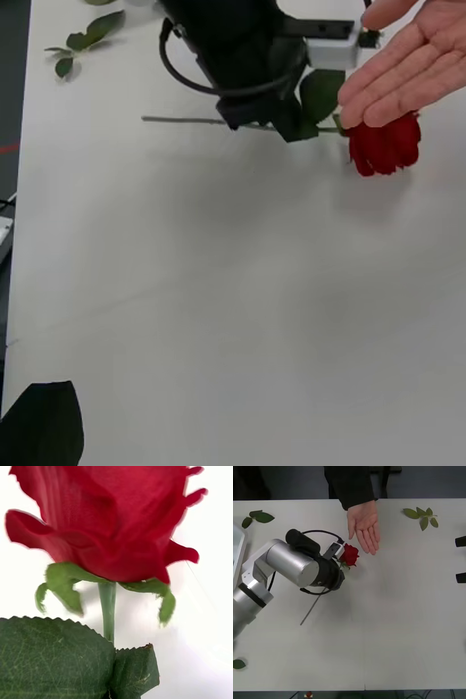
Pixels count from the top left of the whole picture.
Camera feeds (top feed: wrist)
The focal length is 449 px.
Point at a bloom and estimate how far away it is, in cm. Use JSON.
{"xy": [384, 144], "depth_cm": 42.5}
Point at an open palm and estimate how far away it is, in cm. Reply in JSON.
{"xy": [456, 38], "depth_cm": 30.8}
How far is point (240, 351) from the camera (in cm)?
39.3
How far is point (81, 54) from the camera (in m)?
0.690
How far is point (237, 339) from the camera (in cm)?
39.9
